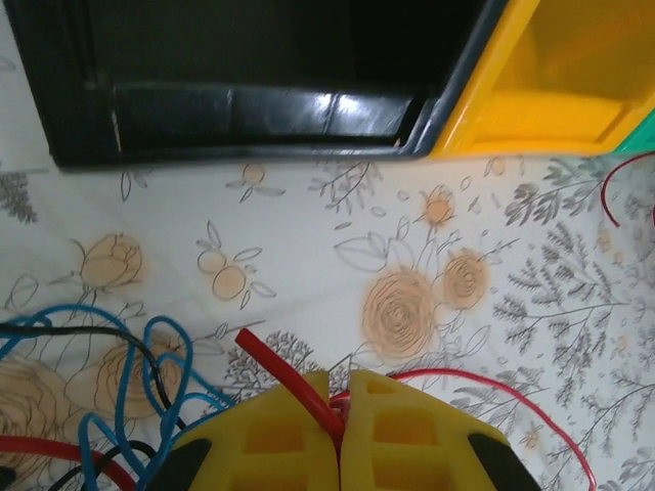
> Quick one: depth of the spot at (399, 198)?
around 7.1 inches
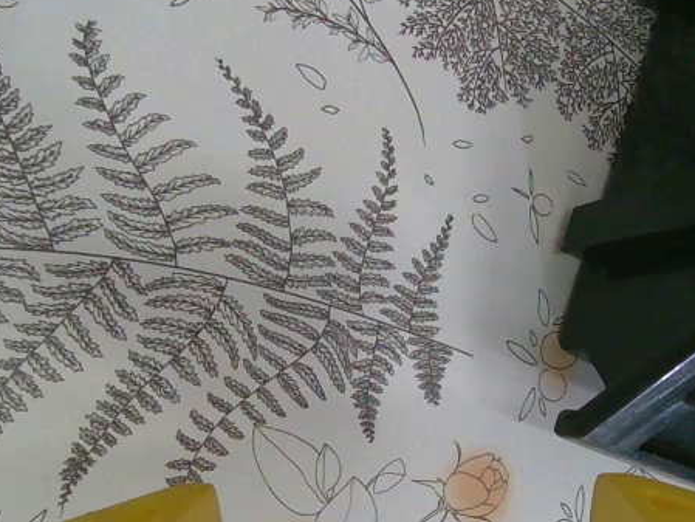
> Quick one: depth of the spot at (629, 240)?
around 5.7 inches
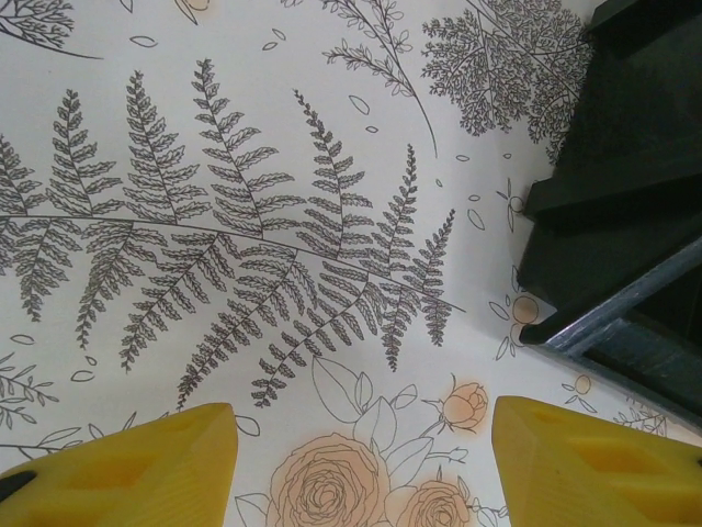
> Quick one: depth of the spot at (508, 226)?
around 6.5 inches
